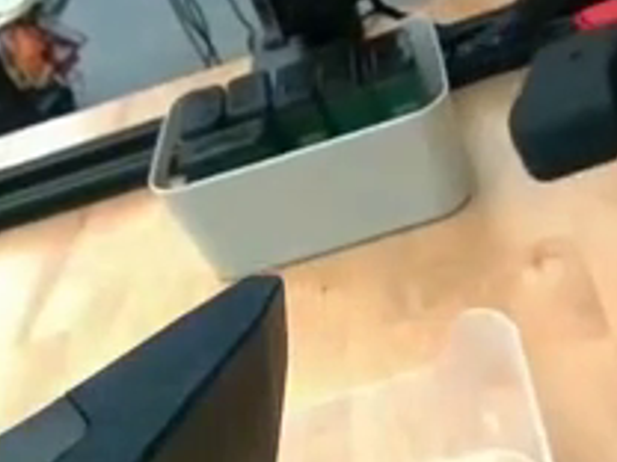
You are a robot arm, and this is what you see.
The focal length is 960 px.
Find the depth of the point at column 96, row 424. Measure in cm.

7.3 cm.

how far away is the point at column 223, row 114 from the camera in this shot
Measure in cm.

63.6 cm.

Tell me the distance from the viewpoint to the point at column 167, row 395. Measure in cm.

7.8 cm.

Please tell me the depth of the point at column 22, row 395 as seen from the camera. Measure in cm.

62.1 cm.

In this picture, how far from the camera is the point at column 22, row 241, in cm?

78.1 cm.

